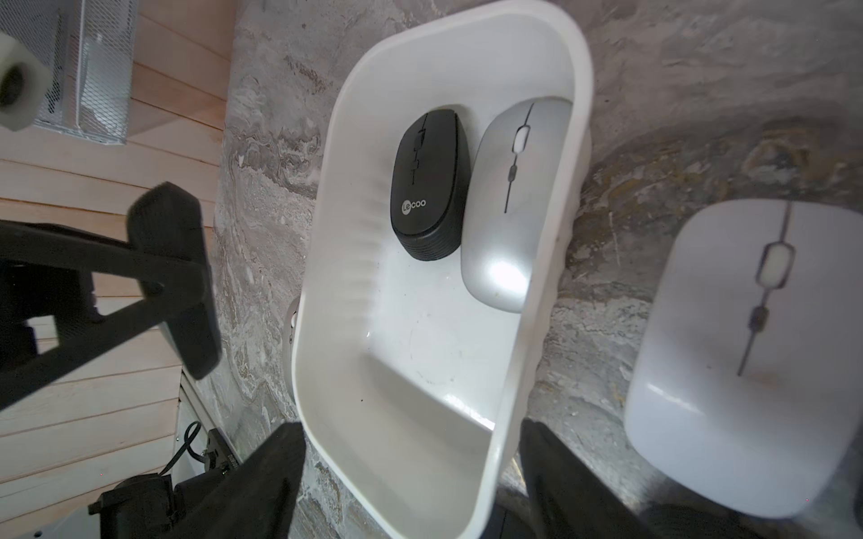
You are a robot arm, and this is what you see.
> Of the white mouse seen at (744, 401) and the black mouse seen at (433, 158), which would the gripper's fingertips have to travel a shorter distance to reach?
white mouse
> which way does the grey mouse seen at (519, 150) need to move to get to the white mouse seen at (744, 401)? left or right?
right
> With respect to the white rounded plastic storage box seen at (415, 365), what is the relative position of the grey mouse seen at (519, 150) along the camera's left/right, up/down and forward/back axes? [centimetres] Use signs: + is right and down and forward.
(+5.7, -13.0, -6.9)
